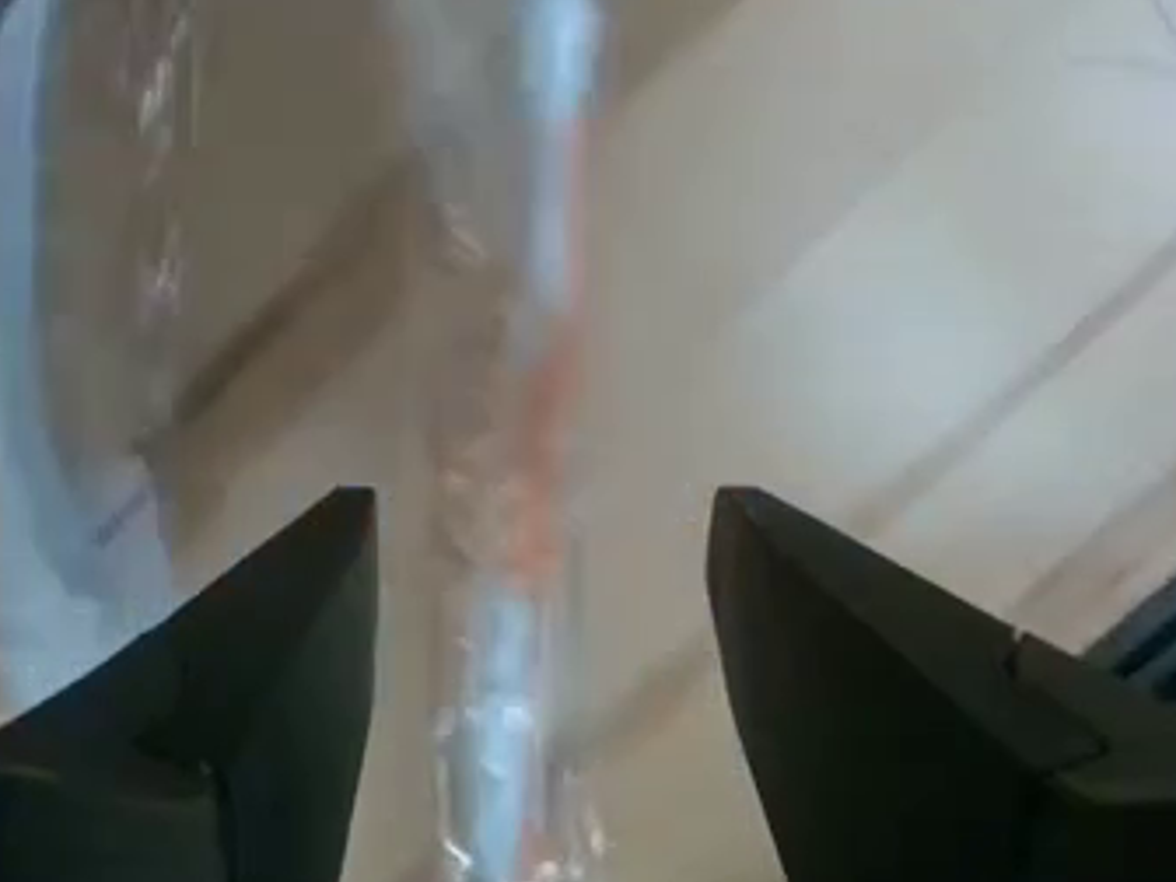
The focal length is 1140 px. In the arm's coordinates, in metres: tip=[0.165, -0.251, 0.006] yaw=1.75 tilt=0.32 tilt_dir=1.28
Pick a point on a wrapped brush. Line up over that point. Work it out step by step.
Wrapped brush: pixel (488, 299)
Where the gripper would land: (502, 436)
Gap right in the image ~ -0.002 m
Gap up in the image ~ 0.018 m
Image right, in the arm's axes = (cos(yaw), sin(yaw)) = (cos(1.75), sin(1.75)) = (-0.178, 0.984)
Image up, in the arm's axes = (-sin(yaw), cos(yaw)) = (-0.984, -0.178)
Move = gap right * image right + gap up * image up = -0.002 * (-0.178, 0.984) + 0.018 * (-0.984, -0.178) = (-0.017, -0.005) m
New position = tip + move = (0.165, -0.251) + (-0.017, -0.005) = (0.148, -0.256) m
Distance to move = sqrt((-0.017)**2 + (-0.005)**2) = 0.018 m
Lined up already (within 0.02 m)? 0.018 < 0.02, so yes
